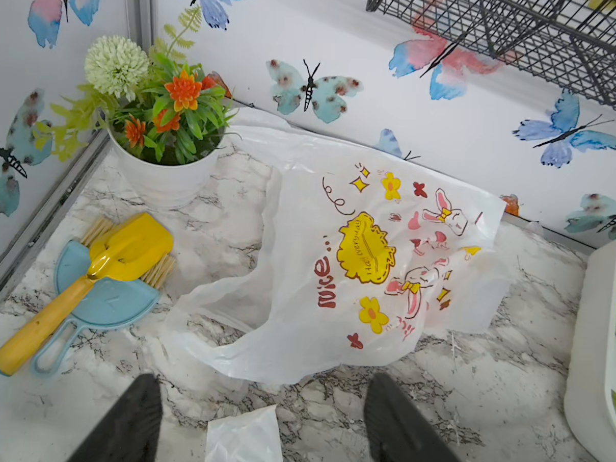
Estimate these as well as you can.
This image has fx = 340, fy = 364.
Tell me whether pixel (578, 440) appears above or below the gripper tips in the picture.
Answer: Below.
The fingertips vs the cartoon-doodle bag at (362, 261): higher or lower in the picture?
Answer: Lower.
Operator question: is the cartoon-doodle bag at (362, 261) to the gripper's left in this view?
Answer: No.
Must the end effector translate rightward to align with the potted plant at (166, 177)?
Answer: No.
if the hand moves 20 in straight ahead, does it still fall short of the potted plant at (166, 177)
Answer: No.
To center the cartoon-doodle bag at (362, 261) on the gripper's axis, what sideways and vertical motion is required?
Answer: Right: 0.120 m, down: 0.157 m.
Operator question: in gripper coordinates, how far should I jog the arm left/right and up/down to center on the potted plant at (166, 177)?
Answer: Left: 0.097 m, down: 0.065 m.
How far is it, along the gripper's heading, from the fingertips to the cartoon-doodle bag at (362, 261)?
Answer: About 0.255 m.
